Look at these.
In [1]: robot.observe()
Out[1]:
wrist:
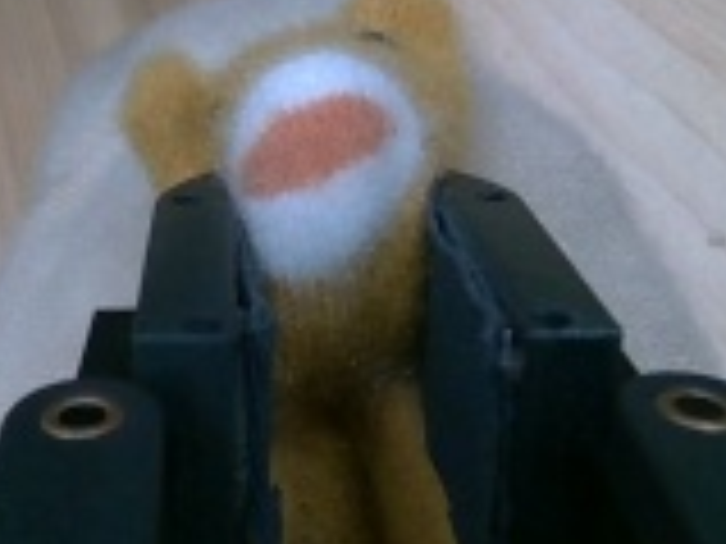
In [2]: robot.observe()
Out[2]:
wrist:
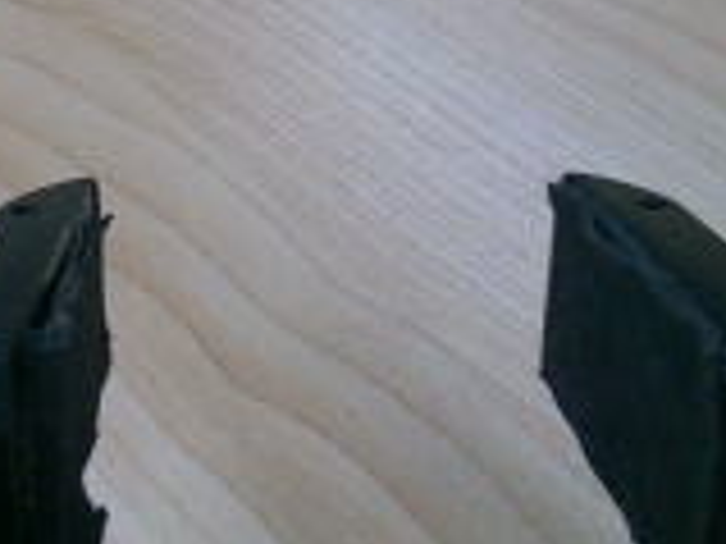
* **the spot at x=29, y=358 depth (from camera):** 72 mm
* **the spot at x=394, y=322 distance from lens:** 193 mm
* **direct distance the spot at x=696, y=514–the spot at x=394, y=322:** 116 mm
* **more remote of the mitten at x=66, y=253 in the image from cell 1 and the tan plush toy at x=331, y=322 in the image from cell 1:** the mitten
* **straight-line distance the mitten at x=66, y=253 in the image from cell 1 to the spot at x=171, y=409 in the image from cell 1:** 103 mm
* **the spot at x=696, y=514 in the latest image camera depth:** 79 mm
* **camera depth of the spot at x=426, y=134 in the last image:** 212 mm
